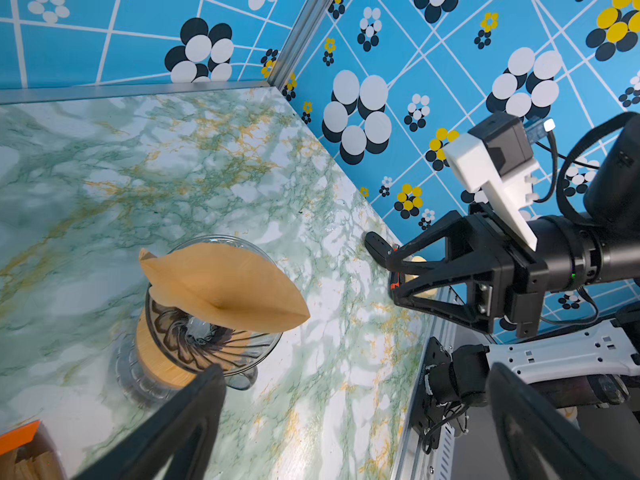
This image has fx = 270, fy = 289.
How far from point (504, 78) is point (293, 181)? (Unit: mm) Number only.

497

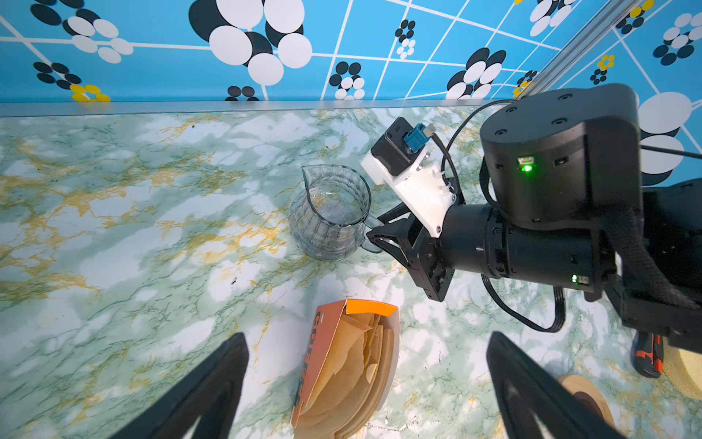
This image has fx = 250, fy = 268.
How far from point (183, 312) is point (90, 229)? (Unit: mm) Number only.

137

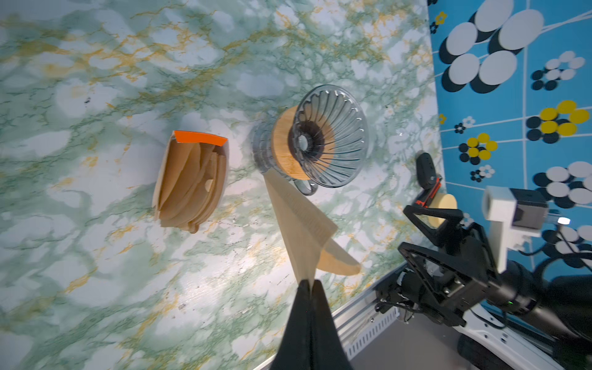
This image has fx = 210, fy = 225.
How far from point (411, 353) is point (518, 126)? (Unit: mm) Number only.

649

